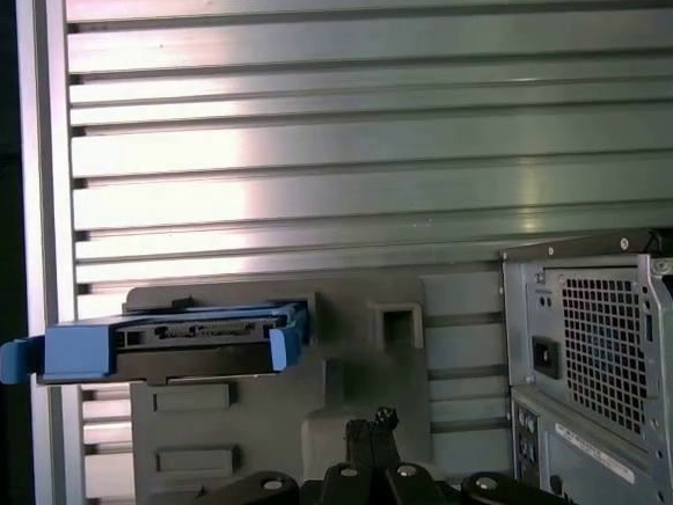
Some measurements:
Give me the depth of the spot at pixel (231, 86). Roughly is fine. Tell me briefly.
Roughly 350 mm.
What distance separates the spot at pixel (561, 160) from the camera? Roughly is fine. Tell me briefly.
I'd say 351 mm.
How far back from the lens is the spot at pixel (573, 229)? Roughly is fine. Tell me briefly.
That's 348 mm.
